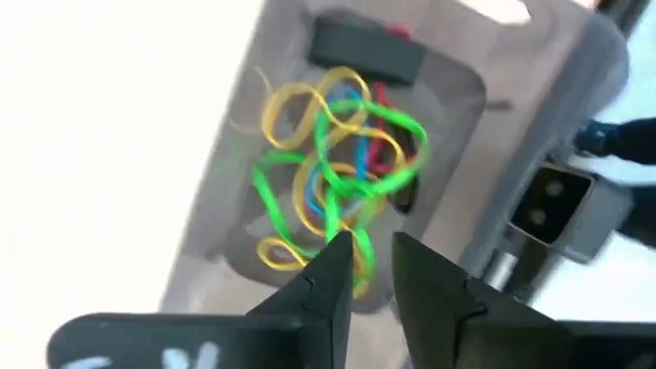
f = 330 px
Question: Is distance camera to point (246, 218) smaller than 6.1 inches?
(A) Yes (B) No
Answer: B

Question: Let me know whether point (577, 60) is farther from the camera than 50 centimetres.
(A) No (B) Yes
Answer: A

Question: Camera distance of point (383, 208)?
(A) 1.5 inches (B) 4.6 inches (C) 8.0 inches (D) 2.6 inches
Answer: C

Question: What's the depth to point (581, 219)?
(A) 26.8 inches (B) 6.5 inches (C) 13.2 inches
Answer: B

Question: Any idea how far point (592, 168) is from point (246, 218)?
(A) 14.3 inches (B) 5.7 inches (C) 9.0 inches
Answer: C

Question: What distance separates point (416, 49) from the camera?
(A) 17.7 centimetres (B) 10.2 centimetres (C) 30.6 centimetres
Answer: A

